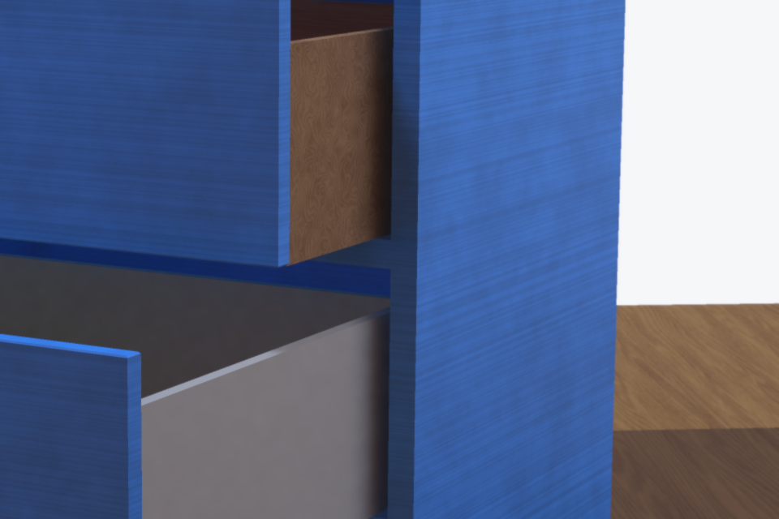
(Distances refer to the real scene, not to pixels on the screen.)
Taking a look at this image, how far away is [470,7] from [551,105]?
144 mm

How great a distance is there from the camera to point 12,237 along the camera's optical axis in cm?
133.5

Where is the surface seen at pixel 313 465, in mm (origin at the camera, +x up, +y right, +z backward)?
(-116, -43, -1318)

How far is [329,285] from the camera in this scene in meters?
1.745

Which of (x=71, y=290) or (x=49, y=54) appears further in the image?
(x=71, y=290)

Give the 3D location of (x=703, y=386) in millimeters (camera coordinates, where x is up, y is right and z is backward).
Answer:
(-293, 725, -5390)

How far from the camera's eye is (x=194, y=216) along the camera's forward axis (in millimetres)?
1276

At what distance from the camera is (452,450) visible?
1.417 m

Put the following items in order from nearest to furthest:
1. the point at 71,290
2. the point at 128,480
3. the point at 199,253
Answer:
the point at 128,480 → the point at 199,253 → the point at 71,290

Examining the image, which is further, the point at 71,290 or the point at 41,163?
the point at 71,290

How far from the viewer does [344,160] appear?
1.317 metres

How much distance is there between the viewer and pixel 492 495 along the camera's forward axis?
1477 mm

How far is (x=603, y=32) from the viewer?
1.572 metres

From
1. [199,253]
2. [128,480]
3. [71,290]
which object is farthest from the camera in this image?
[71,290]

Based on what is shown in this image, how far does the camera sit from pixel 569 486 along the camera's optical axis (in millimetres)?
1593

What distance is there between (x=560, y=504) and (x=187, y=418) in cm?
45.5

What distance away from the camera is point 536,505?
5.066 feet

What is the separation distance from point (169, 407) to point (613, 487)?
102.4 centimetres

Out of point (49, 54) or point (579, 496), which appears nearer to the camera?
point (49, 54)

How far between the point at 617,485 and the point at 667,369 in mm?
3443

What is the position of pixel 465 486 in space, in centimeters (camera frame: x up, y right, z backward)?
(-14.0, 4.7, -143.9)

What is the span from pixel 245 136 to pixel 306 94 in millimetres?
44

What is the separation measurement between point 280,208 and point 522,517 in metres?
0.366
